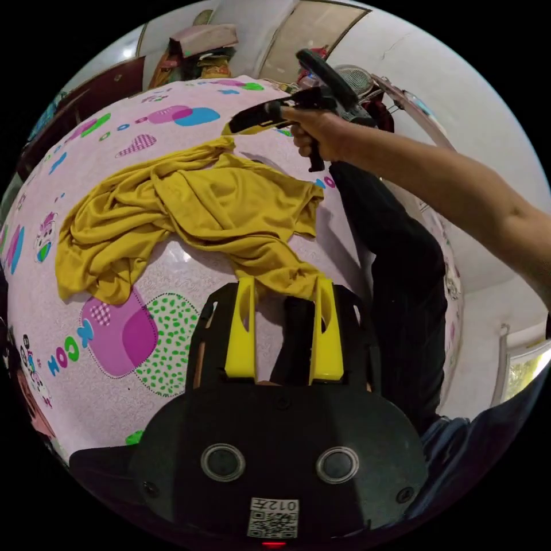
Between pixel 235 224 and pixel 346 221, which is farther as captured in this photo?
pixel 346 221

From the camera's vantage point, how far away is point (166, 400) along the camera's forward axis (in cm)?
14.4

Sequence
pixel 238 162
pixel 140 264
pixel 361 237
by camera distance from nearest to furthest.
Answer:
pixel 140 264 → pixel 238 162 → pixel 361 237

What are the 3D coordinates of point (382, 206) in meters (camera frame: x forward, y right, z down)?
(0.256, 0.205, -0.143)

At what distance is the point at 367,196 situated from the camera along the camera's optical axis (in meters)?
0.28

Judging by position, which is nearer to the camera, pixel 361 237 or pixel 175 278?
pixel 175 278

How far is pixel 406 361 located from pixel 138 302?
0.37 metres

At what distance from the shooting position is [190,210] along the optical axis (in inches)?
7.36

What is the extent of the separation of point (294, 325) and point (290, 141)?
442 mm

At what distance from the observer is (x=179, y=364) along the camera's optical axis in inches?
6.44

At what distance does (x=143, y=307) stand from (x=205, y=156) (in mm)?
258

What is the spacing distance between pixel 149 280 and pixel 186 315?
6.8 cm

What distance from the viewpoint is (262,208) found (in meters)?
0.23

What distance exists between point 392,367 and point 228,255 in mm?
291

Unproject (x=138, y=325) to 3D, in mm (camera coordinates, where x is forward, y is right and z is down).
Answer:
(154, -175, 58)

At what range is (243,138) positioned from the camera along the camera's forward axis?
0.910 feet

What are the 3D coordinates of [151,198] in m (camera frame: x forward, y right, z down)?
(0.165, -0.172, -0.111)

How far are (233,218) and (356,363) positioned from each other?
0.21 metres

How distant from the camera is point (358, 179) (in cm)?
29.4

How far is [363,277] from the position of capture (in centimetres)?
31.8

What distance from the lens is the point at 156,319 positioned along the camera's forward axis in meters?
0.17

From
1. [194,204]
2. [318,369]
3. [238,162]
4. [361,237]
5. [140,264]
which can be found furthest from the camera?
[361,237]

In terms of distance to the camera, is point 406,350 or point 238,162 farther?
point 238,162
